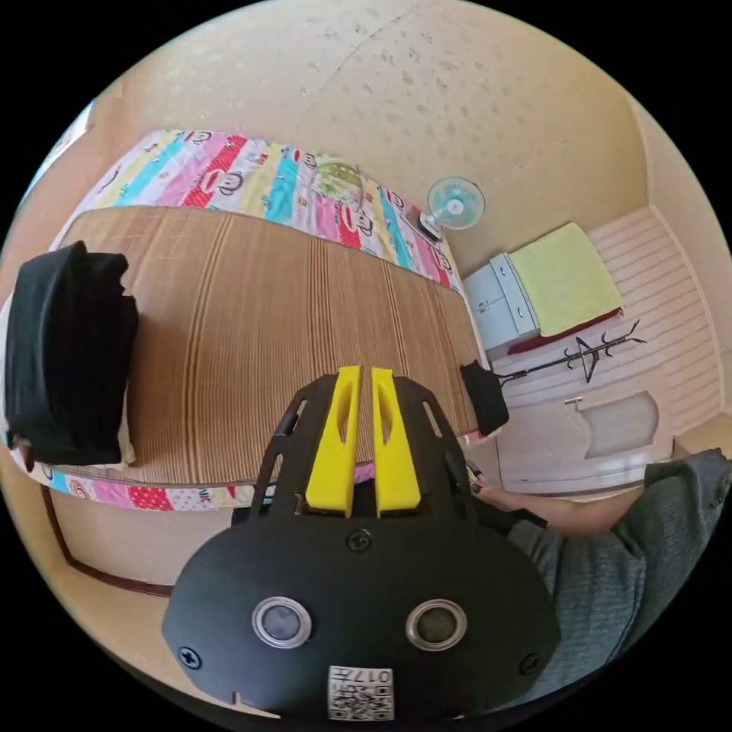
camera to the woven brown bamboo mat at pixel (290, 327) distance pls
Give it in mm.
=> 583 mm.
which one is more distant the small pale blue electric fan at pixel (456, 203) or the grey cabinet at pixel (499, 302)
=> That would be the grey cabinet.
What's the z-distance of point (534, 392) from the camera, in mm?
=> Depth: 2015 mm.
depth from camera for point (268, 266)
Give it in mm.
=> Point (268, 266) sits about 579 mm away.
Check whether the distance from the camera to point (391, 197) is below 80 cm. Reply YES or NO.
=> NO
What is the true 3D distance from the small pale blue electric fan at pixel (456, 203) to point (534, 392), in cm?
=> Somewhere around 210.2 cm.
